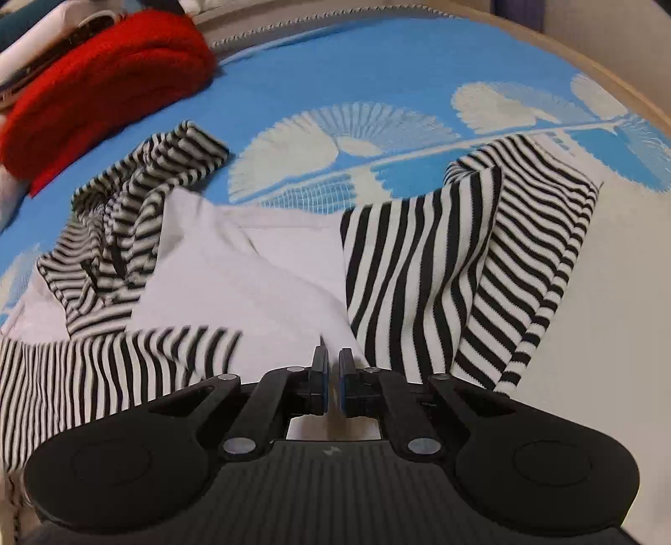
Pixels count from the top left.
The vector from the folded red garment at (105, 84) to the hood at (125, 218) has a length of 45 centimetres.
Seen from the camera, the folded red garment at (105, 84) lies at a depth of 42 centimetres.
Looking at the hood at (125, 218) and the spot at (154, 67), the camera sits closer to the hood at (125, 218).
